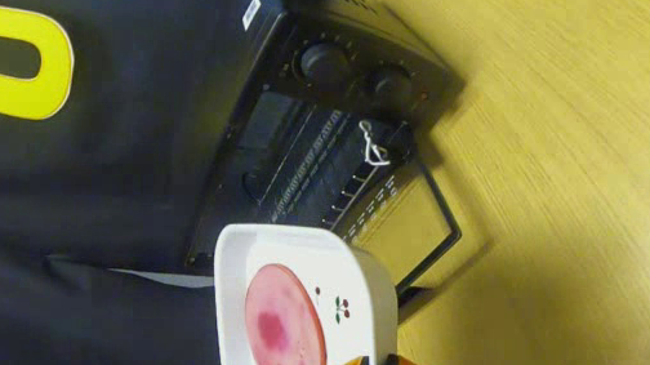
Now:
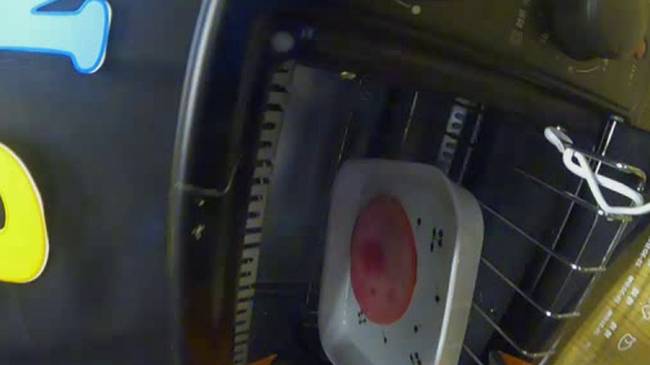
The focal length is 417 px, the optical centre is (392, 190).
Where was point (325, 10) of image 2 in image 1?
[279, 84]
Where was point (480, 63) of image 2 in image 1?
[331, 101]
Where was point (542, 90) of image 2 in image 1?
[359, 110]
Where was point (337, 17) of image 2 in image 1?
[283, 87]
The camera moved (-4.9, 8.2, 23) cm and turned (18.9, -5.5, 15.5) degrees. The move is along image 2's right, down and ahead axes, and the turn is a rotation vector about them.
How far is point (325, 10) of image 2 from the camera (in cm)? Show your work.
Same point in image 1: (279, 84)
Lens distortion: too large to triangulate
Depth ≈ 9.1 cm
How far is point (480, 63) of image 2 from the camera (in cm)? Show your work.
Same point in image 1: (331, 101)
Lens distortion: too large to triangulate
Depth ≈ 11.4 cm
